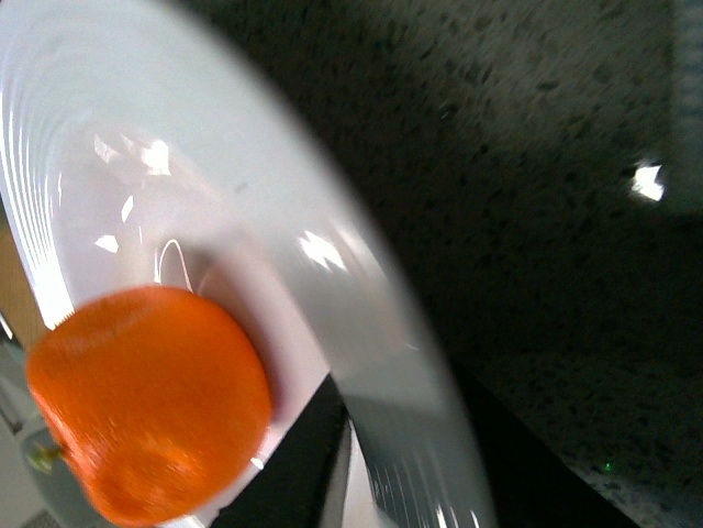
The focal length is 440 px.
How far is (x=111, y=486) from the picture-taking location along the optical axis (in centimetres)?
10.3

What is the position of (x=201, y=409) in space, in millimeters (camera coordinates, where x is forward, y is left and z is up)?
(112, 39, -36)

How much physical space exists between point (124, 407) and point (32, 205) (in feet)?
0.31

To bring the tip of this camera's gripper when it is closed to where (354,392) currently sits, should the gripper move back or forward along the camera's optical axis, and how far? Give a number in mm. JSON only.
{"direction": "back", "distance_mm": 22}

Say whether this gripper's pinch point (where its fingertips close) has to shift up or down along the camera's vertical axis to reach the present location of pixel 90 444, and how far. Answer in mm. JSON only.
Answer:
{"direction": "down", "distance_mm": 20}

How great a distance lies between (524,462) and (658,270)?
0.04 metres

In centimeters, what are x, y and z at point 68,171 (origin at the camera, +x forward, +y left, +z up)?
(13.8, 9.0, 3.1)

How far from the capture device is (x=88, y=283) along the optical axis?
0.553 ft

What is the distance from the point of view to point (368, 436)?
0.08 m

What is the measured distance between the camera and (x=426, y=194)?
8.7 cm

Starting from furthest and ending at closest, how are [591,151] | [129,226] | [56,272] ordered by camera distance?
[56,272] > [129,226] > [591,151]

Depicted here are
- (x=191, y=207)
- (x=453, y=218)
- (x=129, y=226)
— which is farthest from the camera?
(x=129, y=226)

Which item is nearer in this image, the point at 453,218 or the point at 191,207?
the point at 453,218

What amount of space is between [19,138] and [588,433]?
18.0cm

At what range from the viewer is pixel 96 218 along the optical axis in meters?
0.15

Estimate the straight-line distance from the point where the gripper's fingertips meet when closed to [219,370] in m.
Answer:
0.05

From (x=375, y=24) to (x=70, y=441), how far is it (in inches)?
4.67

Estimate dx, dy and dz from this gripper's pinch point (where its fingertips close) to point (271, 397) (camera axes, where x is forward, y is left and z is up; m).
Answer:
(0.036, 0.033, -0.018)

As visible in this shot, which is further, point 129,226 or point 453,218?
point 129,226

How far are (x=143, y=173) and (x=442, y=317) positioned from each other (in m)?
0.10

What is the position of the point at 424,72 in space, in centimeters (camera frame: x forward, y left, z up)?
(7.6, -1.3, 3.5)

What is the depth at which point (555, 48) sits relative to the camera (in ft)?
0.20

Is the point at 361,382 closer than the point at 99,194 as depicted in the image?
Yes

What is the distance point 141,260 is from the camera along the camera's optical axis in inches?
6.14

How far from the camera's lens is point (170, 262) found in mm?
147

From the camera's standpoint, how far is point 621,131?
0.202 ft

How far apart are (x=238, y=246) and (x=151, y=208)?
0.04 meters
